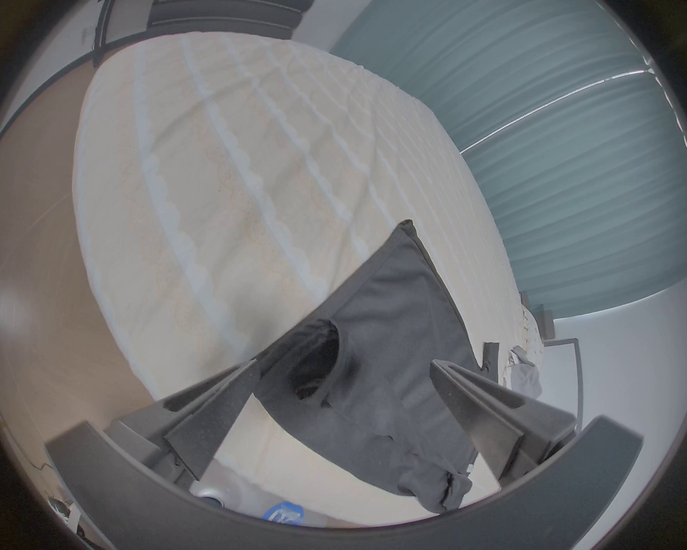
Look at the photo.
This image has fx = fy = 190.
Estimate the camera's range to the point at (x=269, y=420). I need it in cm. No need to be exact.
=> About 12 cm.
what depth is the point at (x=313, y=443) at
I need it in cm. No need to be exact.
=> It's 12 cm away.
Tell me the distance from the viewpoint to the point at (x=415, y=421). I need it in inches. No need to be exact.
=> Roughly 8 in from the viewpoint.
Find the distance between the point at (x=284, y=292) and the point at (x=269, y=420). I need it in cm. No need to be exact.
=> The distance is about 10 cm.
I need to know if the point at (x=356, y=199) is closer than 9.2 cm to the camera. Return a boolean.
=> false
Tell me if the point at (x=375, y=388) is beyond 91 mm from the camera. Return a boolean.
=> true
